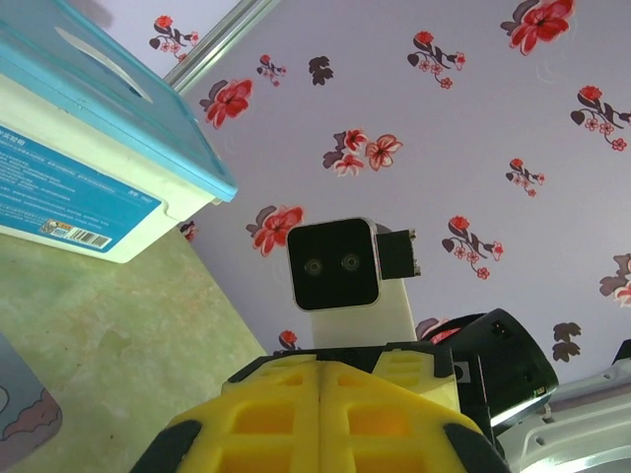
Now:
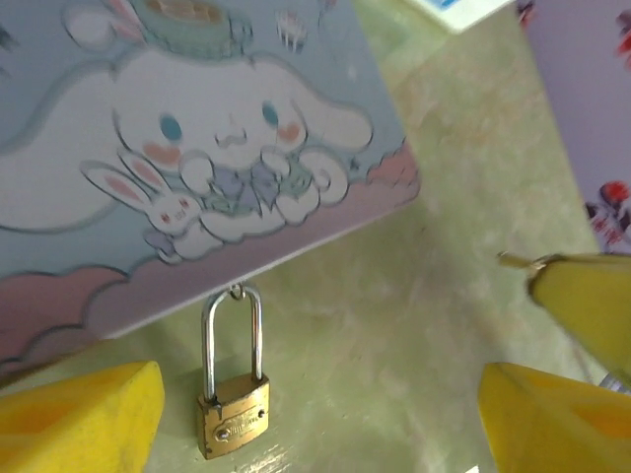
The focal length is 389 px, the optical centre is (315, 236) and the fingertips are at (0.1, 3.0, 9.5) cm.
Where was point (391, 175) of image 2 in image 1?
[31, 423]
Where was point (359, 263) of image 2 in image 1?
out of view
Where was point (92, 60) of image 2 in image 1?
out of view
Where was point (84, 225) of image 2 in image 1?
out of view
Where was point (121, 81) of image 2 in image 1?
out of view
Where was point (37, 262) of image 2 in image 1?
out of view
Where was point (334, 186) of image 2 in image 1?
out of view
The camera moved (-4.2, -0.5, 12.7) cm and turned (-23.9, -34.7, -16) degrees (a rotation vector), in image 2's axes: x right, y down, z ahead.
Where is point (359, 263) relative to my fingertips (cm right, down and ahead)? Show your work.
In image 1: out of view, so can't triangulate
Depth ≈ 23.9 cm
Right of the camera = (x - centre x) * depth / focal length = (359 - 315) * 23.9 / 389 = 2.7 cm
Down from the camera = (y - centre y) * depth / focal length = (263 - 236) * 23.9 / 389 = 1.7 cm
From the fingertips = (right, down, depth) - fingertips = (2.7, 1.7, 23.9) - (0.1, 3.0, 9.5) = (2.6, -1.3, 14.4) cm
Is that point where the fingertips would close? no
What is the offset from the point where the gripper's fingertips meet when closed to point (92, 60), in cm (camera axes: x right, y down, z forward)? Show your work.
In image 1: out of view, so can't triangulate
Depth ≈ 9.8 cm
Right of the camera = (x - centre x) * depth / focal length = (92 - 315) * 9.8 / 389 = -5.6 cm
Down from the camera = (y - centre y) * depth / focal length = (60 - 236) * 9.8 / 389 = -4.4 cm
From the fingertips = (right, down, depth) - fingertips = (-5.6, -4.4, 9.8) - (0.1, 3.0, 9.5) = (-5.7, -7.4, 0.3) cm
Is that point where the fingertips would close? no
